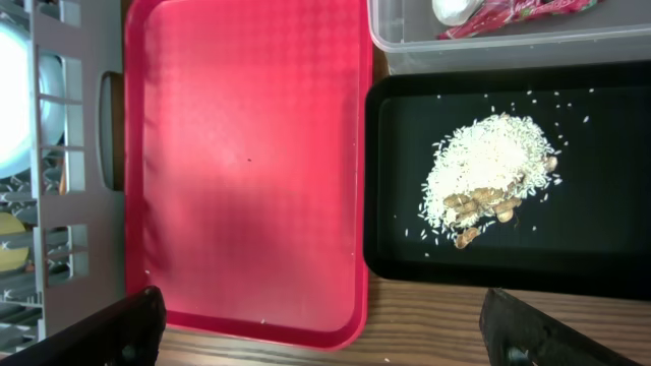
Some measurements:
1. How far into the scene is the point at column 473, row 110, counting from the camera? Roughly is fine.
31 cm
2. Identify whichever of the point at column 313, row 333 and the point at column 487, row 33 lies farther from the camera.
the point at column 313, row 333
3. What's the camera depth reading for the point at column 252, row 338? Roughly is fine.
36 cm
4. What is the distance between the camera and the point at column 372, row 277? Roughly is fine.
34 cm
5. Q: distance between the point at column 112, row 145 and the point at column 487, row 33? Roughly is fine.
44 cm
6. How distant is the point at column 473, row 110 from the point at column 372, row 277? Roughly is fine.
19 cm
